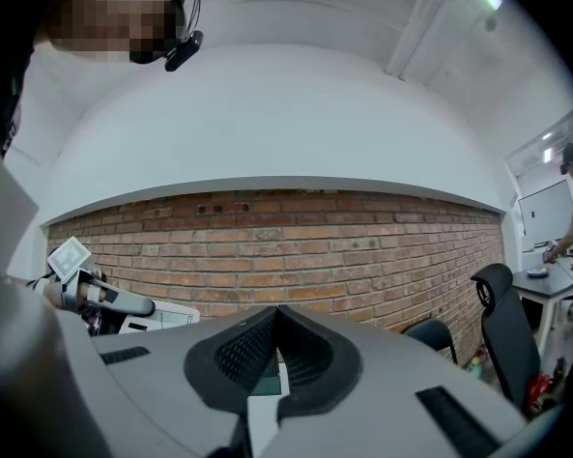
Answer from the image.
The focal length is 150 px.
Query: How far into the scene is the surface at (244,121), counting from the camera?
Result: 51.7 centimeters
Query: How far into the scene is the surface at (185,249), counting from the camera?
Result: 52.5 centimeters
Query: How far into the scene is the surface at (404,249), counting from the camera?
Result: 59.5 centimeters
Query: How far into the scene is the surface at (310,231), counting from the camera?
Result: 58.1 centimeters
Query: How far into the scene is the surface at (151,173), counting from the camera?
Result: 44.2 centimeters
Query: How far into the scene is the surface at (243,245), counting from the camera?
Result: 54.8 centimeters
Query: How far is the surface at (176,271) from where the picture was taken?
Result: 50.1 centimeters
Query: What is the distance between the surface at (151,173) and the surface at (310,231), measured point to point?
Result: 70.2 centimeters
